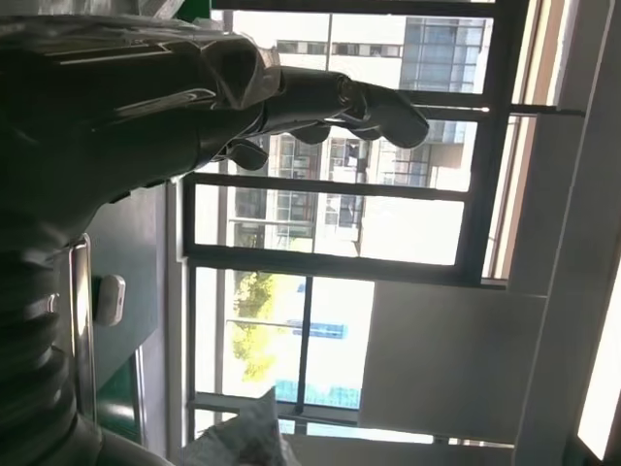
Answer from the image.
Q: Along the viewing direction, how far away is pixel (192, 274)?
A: 319.9 centimetres
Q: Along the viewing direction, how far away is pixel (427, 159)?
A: 276.1 centimetres
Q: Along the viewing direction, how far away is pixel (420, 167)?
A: 277.9 centimetres
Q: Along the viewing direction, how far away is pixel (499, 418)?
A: 287.4 centimetres
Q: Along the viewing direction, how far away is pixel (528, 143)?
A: 258.7 centimetres
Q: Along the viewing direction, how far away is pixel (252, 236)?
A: 302.4 centimetres
